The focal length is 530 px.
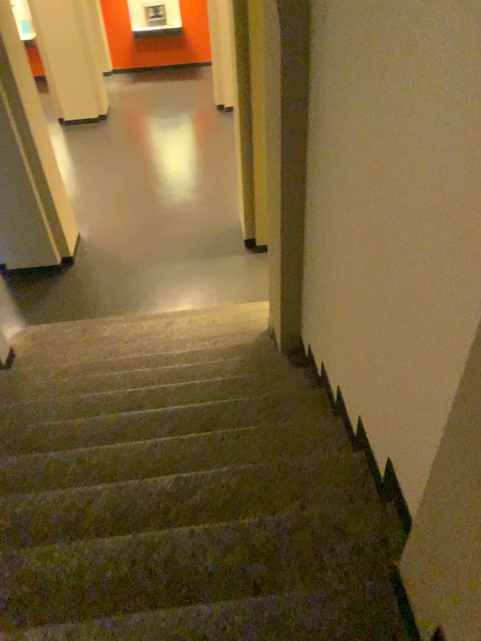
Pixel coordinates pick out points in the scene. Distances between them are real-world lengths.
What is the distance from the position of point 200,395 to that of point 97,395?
0.61 m

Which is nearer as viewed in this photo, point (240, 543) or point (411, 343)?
point (411, 343)

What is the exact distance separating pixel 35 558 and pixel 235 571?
2.09ft

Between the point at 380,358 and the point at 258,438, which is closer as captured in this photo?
the point at 380,358

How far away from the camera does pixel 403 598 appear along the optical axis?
50.2 inches

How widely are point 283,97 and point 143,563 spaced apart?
6.25ft

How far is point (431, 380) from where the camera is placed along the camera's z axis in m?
1.27

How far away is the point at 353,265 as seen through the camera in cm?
187

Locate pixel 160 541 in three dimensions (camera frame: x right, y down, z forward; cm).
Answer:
(-25, 72, 167)

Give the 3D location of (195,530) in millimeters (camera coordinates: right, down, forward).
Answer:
(-140, 694, 1689)

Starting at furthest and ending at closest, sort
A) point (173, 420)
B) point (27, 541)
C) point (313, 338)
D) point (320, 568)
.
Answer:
point (313, 338) > point (173, 420) > point (27, 541) > point (320, 568)

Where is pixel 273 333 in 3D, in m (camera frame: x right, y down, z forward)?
(0.22, 0.13, 3.42)

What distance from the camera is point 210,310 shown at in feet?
15.9

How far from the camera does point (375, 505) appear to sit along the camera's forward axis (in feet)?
5.85

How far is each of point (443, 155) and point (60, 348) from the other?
3.56 m

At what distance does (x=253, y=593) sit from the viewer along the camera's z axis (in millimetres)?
1485

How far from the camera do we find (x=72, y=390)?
313 cm

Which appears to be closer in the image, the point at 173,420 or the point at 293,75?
the point at 293,75

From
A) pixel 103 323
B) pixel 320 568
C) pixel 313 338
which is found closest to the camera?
pixel 320 568

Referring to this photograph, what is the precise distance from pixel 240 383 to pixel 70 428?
0.94 metres

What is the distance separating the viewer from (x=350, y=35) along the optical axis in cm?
161

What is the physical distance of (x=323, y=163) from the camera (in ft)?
6.93

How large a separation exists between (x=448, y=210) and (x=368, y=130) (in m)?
0.55
